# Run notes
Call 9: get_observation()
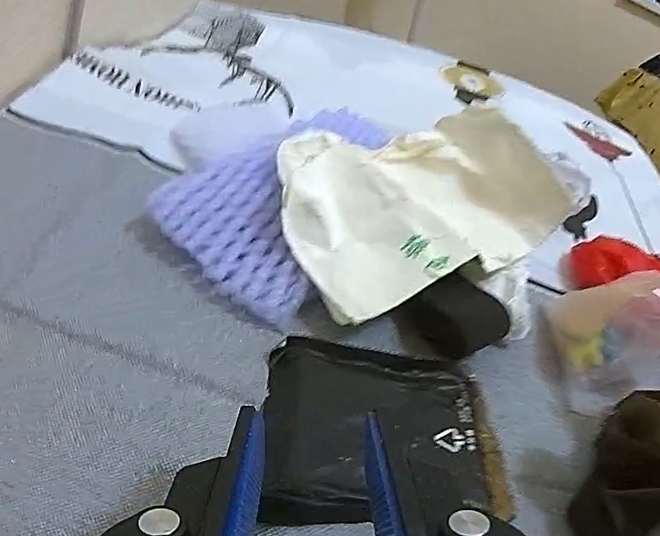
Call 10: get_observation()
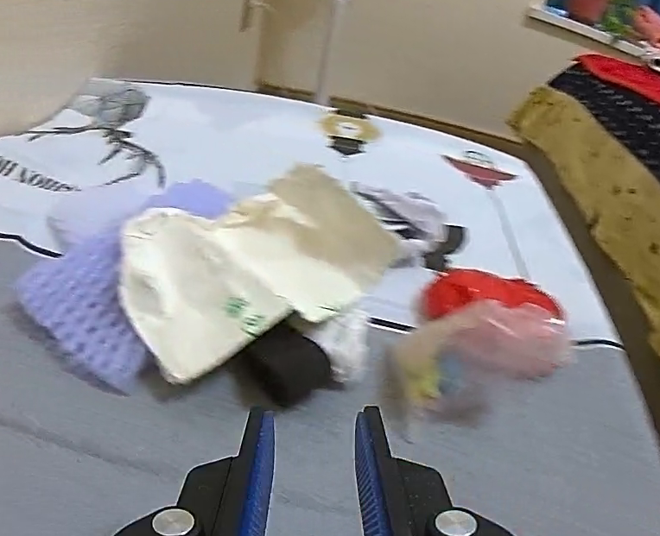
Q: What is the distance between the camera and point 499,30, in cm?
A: Around 140.6 centimeters.
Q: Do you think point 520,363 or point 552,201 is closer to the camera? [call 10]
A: Point 520,363.
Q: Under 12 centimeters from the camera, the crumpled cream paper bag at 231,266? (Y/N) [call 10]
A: N.
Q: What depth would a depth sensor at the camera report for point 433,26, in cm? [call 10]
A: Around 141.1 centimeters.
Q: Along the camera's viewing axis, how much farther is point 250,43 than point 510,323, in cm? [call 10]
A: Around 108.5 centimeters.
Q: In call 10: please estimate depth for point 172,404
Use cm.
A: Around 21.5 centimeters.
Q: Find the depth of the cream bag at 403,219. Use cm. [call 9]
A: Around 21.6 centimeters.
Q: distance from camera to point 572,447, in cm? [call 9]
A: Around 18.6 centimeters.
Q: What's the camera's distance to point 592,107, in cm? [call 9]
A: Around 145.8 centimeters.
